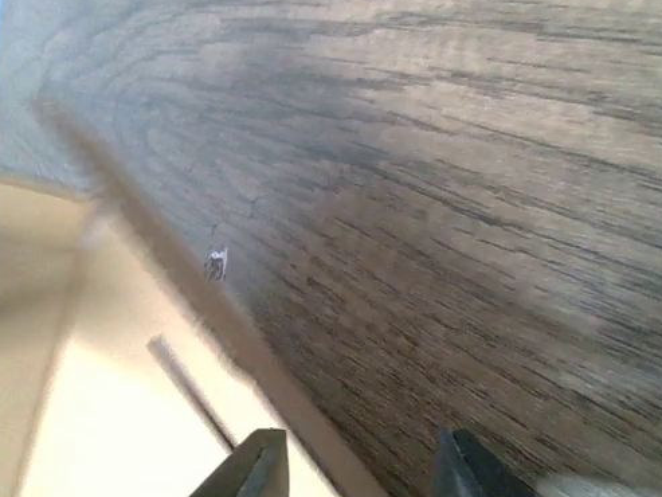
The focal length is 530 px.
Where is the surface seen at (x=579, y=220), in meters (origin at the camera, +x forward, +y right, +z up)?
(0.082, 0.040, 0.004)

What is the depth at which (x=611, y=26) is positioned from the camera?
0.080 metres

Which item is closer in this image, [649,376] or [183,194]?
[649,376]

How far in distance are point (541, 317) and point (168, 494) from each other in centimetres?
14.5

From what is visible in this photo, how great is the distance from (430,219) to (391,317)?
23mm

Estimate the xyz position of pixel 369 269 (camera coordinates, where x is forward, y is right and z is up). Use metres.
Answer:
(0.117, 0.009, -0.005)

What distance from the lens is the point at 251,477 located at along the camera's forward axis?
7.3 cm

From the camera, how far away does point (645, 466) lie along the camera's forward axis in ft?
0.235

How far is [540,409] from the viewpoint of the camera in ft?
0.276

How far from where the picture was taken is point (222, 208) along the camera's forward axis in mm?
170

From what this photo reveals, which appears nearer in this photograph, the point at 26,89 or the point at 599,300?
the point at 599,300

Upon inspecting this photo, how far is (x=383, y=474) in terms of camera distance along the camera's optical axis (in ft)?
0.360

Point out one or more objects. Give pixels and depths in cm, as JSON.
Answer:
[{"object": "table", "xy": [529, 218], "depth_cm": 8.8}]

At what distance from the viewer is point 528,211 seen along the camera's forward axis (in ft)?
0.291

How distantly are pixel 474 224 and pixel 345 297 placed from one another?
38 mm

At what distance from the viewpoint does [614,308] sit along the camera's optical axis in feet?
0.251

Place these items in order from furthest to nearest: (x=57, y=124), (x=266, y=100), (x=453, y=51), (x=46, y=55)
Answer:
(x=46, y=55), (x=57, y=124), (x=266, y=100), (x=453, y=51)

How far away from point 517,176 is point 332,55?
0.063 metres
